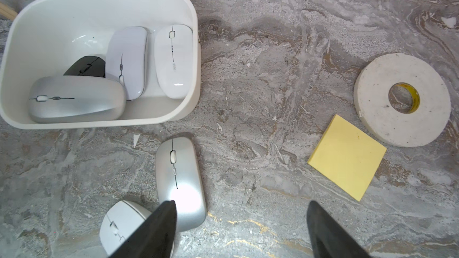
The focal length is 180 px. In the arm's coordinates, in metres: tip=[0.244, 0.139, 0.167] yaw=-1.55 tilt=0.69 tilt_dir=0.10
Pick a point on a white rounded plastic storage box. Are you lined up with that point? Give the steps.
White rounded plastic storage box: at (63, 27)
Going straight down, the gripper lands at: (250, 174)
Error right in the image: about -0.277 m
Error up in the image: about 0.198 m
Image right, in the arm's axes = (cos(yaw), sin(yaw)) = (cos(-1.55), sin(-1.55)) = (0.021, -1.000)
Image up, in the arm's axes = (-sin(yaw), cos(yaw)) = (1.000, 0.021)
Move = error right * image right + error up * image up = -0.277 * (0.021, -1.000) + 0.198 * (1.000, 0.021) = (0.192, 0.281) m
Target = tip + move = (0.244, 0.139) + (0.192, 0.281) = (0.436, 0.420) m
Length of the move = sqrt(0.192^2 + 0.281^2) = 0.340 m
Lined up (within 0.02 m)? 0.340 >= 0.02, so no
